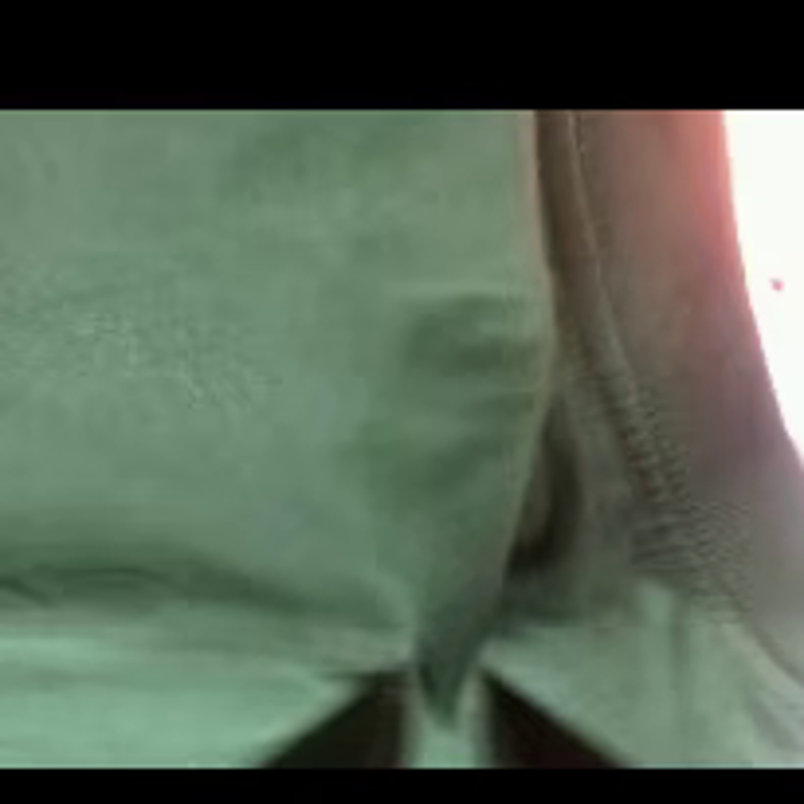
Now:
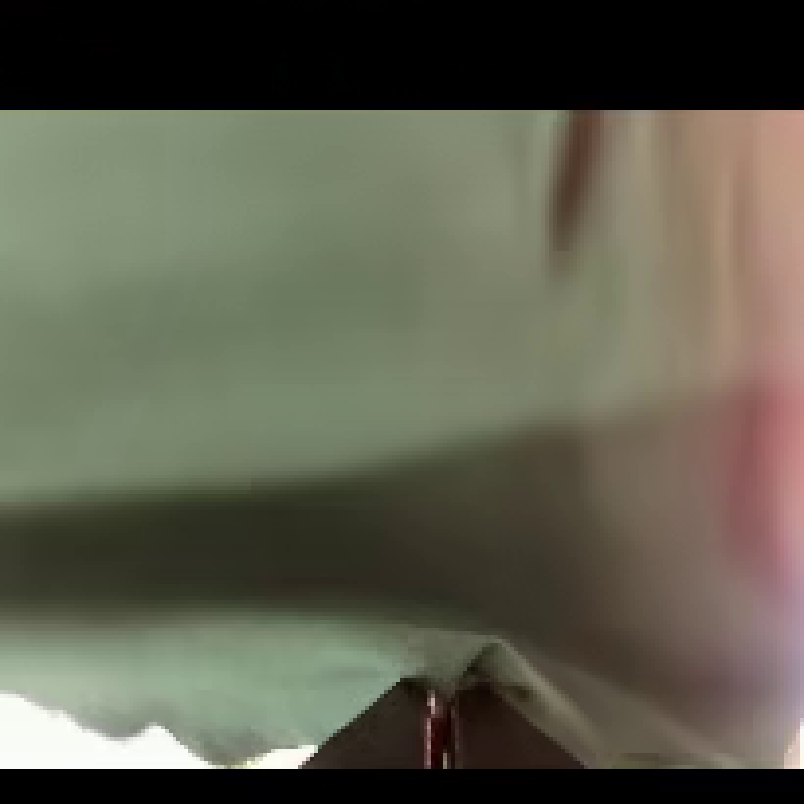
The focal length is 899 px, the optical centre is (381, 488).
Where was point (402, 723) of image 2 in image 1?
on the gripper
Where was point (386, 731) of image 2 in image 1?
on the gripper
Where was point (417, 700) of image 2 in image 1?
on the gripper
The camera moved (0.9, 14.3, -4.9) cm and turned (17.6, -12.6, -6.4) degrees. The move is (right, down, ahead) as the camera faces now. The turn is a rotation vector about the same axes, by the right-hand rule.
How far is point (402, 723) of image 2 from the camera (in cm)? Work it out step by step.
Same point in image 1: it moves with the camera, so can't triangulate
Depth by eye ~ 13.0 cm
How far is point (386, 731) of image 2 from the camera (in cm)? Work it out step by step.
Same point in image 1: it moves with the camera, so can't triangulate
Depth by eye ~ 12.6 cm
